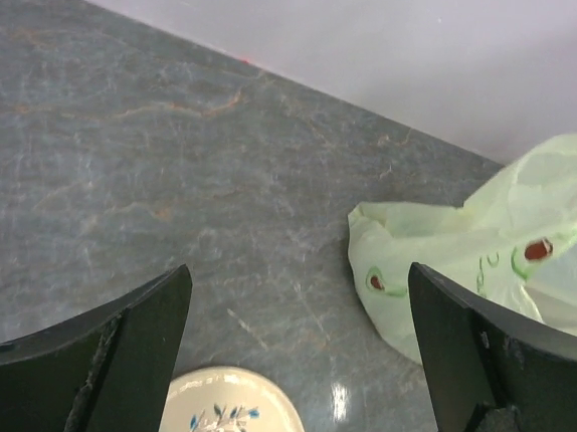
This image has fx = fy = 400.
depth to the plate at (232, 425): 41 cm
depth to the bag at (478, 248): 33 cm
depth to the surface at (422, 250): 38 cm
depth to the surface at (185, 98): 53 cm
